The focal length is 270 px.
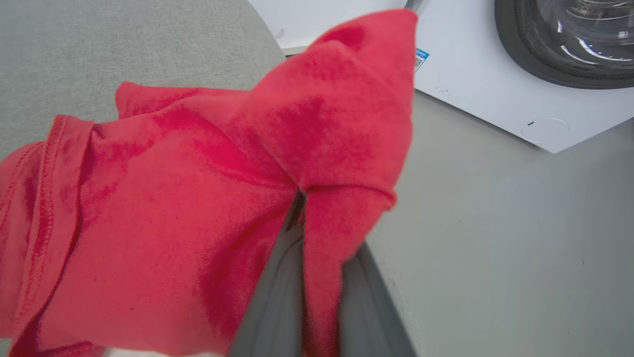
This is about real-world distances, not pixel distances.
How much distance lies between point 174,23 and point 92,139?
158 mm

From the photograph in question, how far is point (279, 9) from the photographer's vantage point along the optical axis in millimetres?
529

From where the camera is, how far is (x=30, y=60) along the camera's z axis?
17.8 cm

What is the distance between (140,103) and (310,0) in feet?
1.670

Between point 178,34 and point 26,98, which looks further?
point 178,34

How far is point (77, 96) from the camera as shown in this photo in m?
0.176

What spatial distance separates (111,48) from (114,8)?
0.184 feet

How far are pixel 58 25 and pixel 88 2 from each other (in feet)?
0.131

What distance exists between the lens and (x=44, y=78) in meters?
0.175

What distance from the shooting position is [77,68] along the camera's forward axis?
0.186 metres

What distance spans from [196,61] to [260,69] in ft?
0.185

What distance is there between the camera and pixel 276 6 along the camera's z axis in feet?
1.711

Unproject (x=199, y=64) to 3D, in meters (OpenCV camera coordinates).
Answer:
(-0.102, -0.099, 0.224)

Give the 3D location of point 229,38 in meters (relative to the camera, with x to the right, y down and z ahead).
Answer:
(-0.087, -0.138, 0.255)

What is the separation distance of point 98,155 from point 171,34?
149 millimetres

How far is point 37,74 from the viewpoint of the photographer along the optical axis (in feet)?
0.572

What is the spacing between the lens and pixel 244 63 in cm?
24.4

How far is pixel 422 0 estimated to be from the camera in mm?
612

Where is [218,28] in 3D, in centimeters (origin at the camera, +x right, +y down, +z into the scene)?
(-9.8, -15.0, 25.8)
